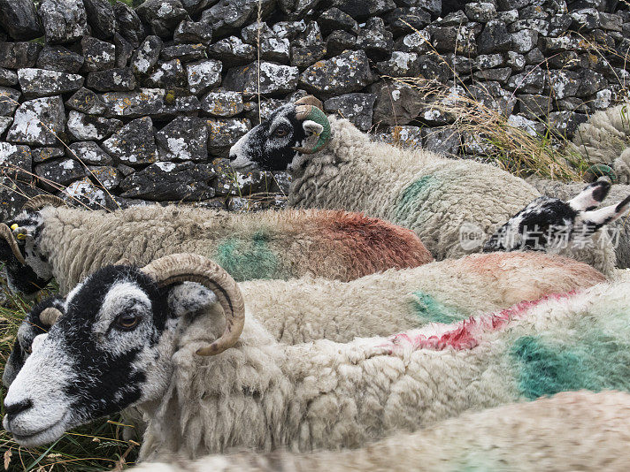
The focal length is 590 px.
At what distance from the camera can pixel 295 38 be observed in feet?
20.5

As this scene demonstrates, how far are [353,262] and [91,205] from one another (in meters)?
3.34

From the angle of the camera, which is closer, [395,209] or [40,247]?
[40,247]

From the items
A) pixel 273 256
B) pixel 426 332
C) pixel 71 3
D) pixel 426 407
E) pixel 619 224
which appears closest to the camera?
pixel 426 407

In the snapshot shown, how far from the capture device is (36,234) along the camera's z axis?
3723mm

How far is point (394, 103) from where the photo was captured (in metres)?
6.51

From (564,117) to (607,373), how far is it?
6.18 m

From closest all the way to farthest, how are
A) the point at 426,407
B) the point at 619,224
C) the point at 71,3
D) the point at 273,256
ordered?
the point at 426,407 → the point at 273,256 → the point at 619,224 → the point at 71,3

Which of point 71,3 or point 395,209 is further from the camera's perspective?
point 71,3

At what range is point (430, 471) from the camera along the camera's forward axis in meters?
1.17

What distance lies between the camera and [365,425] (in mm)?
1792

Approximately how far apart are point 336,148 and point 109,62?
95.0 inches

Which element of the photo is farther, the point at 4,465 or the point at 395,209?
the point at 395,209

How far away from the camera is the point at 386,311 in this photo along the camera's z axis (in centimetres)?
255

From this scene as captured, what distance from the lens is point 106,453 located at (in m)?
2.65

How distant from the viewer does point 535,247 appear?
358cm

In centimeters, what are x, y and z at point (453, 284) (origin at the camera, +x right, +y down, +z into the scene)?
(65, 23, 278)

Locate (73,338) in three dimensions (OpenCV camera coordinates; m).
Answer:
(-0.76, 0.32, 1.84)

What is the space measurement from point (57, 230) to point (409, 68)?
4338mm

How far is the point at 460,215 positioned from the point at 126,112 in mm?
3418

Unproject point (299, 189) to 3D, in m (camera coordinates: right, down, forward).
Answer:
(-0.13, -0.39, 4.95)

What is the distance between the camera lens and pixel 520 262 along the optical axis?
3064 mm

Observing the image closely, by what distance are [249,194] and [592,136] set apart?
3.64 meters
